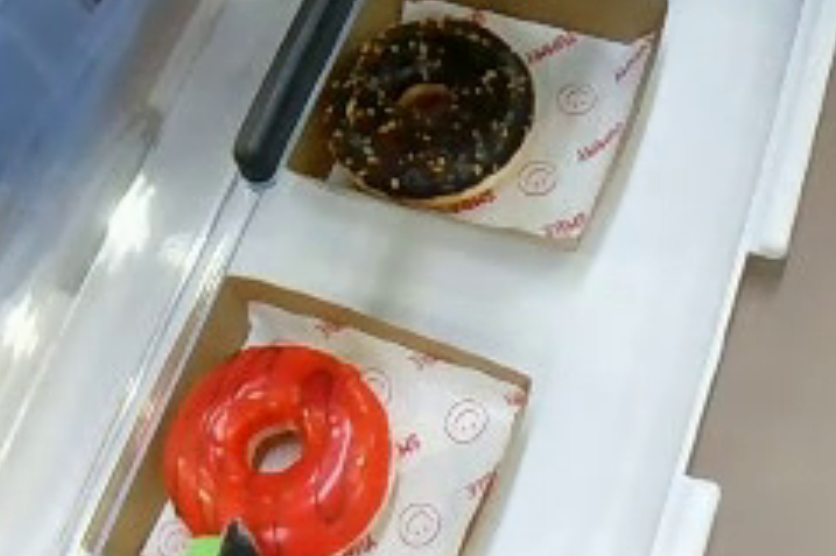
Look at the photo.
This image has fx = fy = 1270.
- As seen in the frame, should the red-glazed donut @ (309, 508) be carried up or down to reach the dark chocolate donut @ (435, 96)?
- up
- The red-glazed donut @ (309, 508) doesn't move. Which way, right or left, does the dark chocolate donut @ (435, 96) need to travel in the image to reach it?
- left
- Is the dark chocolate donut @ (435, 96) under 6 cm across?
- no
